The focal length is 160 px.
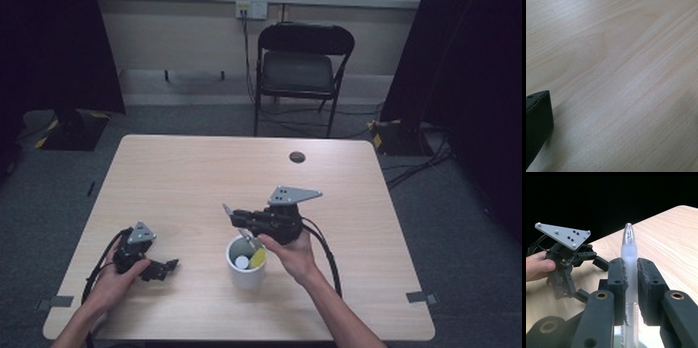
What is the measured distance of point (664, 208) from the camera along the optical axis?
1.03 meters

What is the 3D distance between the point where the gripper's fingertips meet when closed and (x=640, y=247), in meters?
0.32

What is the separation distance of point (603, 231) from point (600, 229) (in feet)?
0.07

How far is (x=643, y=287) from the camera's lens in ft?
0.27

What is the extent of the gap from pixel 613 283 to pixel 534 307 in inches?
12.48

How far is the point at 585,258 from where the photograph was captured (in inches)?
13.53

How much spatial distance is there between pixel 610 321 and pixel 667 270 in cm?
29.3

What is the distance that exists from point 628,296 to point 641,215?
3.210ft

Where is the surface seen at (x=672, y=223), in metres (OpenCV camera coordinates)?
(0.192, -0.124, 0.486)

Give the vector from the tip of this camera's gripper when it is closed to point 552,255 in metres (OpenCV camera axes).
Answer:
(-0.119, -0.017, 0.174)

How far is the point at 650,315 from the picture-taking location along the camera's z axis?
79 millimetres

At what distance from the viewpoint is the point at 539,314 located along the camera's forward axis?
0.31 meters

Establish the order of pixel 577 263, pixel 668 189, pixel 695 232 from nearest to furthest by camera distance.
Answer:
pixel 577 263, pixel 695 232, pixel 668 189

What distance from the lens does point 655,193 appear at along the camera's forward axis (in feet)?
3.14

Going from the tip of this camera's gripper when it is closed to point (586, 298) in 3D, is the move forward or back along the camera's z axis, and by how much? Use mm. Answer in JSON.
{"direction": "forward", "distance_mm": 166}

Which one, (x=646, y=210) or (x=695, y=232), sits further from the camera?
(x=646, y=210)

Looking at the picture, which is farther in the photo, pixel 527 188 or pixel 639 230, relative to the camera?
pixel 527 188

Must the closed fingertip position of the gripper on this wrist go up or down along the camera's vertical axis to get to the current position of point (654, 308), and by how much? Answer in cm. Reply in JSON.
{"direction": "down", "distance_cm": 1.7}

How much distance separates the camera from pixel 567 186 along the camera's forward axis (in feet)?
2.55

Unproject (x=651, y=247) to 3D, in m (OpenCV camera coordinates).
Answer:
(0.104, -0.037, 0.405)

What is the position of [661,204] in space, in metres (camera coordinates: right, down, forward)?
(0.322, -0.378, 1.007)

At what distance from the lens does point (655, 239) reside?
0.43 meters

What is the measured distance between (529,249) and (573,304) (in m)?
0.15

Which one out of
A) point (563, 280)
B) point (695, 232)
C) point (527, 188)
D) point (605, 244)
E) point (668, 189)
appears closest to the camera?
point (563, 280)

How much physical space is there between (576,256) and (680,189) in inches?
38.17

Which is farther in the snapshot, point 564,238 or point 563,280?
point 563,280

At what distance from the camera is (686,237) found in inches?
15.94
